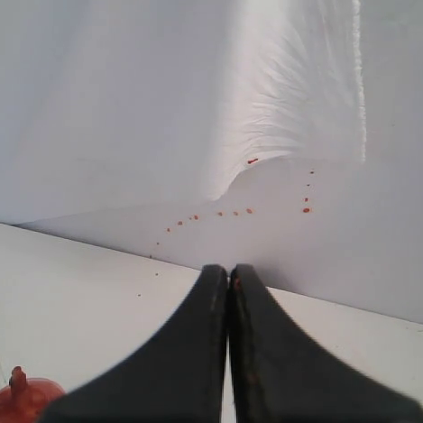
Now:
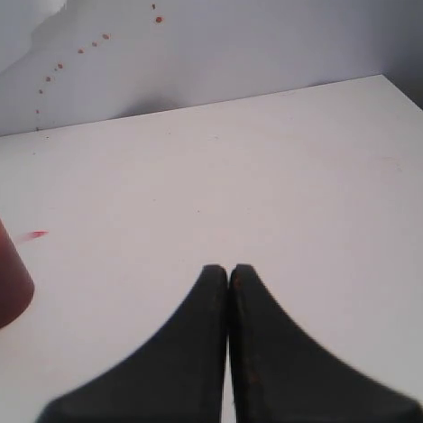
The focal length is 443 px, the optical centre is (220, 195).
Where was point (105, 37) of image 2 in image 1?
[249, 211]
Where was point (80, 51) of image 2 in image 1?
[220, 214]
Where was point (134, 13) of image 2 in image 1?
[285, 202]
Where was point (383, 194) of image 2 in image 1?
out of view
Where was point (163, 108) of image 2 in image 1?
[276, 285]
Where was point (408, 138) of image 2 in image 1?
out of view
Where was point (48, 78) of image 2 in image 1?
[180, 223]
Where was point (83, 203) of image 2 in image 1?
hidden
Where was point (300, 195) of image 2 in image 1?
out of view
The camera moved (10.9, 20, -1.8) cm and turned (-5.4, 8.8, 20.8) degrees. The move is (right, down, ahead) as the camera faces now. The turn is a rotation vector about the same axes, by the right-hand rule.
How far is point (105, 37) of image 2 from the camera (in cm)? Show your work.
In image 1: (249, 211)
Lens distortion: small
With the camera's turn undone = (249, 211) rotated by (5.4, -8.8, -20.8) degrees = (179, 171)
Parallax in y = 171 − 37 = 134 px
Pixels from centre = 171 − 195 = -24 px
Depth = (focal length × move down − pixels from centre × move ahead) ÷ parallax = (443 × 20 − (-24) × (-1.8)) ÷ 134 = (8860 − 43.2) ÷ 134 = 8816.8 ÷ 134 = 65.8 cm
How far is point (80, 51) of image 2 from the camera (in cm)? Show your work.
In image 1: (220, 214)
Lens distortion: small
With the camera's turn undone = (220, 214) rotated by (5.4, -8.8, -20.8) degrees = (152, 184)
Parallax in y = 184 − 51 = 133 px
Pixels from centre = 184 − 195 = -11 px
Depth = (focal length × move down − pixels from centre × move ahead) ÷ parallax = (443 × 20 − (-11) × (-1.8)) ÷ 133 = (8860 − 19.8) ÷ 133 = 8840.2 ÷ 133 = 66.5 cm
